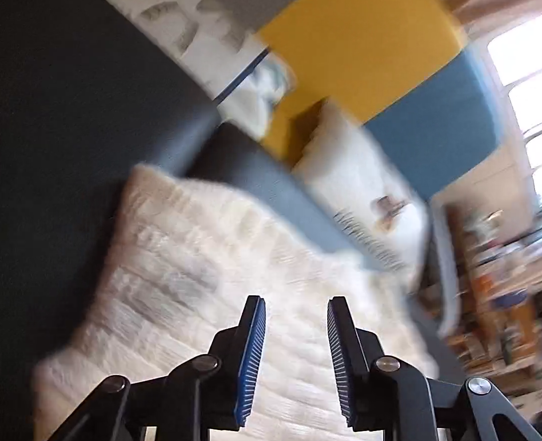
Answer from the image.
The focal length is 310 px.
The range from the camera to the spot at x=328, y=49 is 66.3 cm.
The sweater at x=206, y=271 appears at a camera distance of 16.5 cm.
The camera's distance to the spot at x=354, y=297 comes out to 28.2 cm.
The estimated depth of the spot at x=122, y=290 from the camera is 13.0 cm.
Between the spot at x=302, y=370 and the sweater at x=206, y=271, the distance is 9.2 cm.
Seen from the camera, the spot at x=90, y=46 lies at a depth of 19.5 cm.
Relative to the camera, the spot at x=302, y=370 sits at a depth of 18.5 cm.
